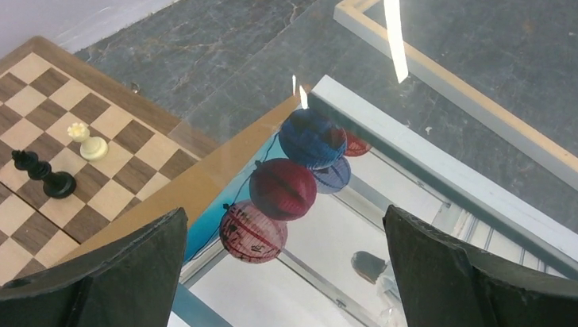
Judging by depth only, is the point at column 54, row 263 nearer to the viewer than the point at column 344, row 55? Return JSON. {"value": true}
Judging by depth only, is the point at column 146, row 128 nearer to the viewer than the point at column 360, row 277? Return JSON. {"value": false}
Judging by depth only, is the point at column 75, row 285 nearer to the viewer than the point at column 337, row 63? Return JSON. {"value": true}
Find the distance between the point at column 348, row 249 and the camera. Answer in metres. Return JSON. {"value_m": 0.299}
